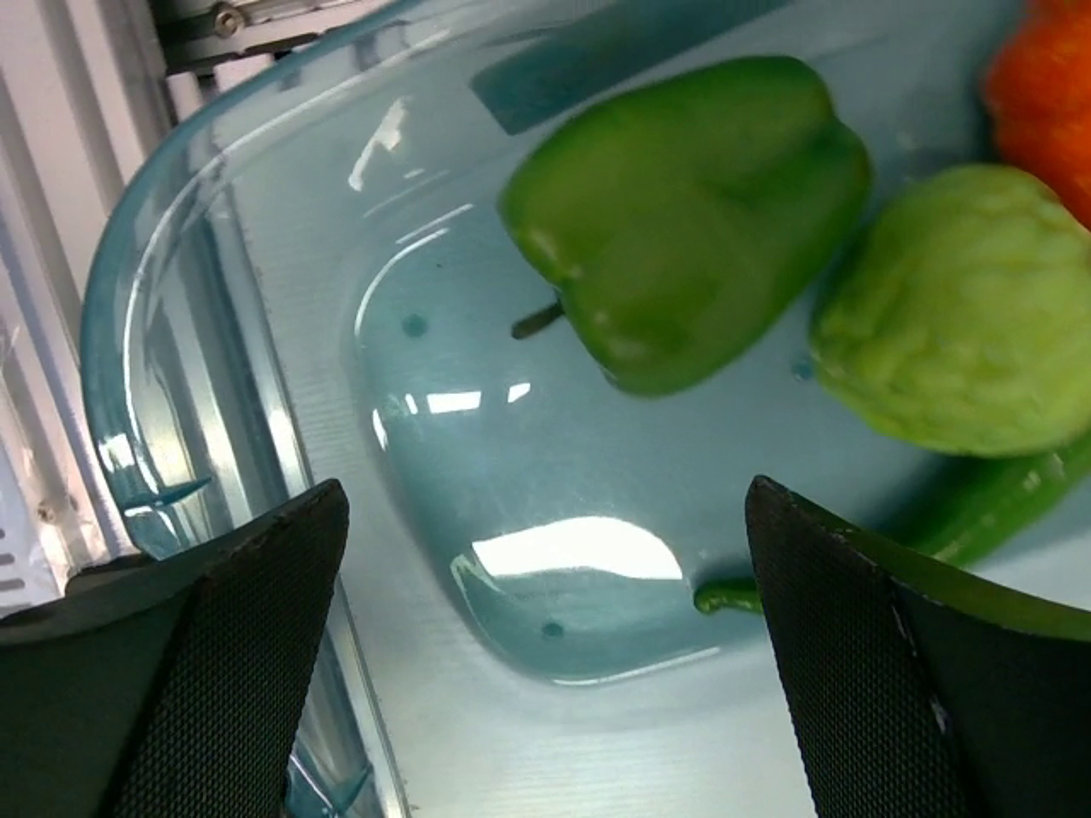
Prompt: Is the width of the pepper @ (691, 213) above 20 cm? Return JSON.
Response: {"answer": false}

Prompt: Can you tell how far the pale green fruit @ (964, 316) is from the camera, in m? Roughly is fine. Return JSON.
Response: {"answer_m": 0.16}

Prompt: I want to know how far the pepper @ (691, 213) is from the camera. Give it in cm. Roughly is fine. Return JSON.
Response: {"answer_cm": 15}

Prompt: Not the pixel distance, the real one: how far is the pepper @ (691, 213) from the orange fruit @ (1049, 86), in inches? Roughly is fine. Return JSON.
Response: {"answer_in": 4}

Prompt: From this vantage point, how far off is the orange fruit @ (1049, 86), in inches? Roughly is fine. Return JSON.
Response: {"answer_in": 7}

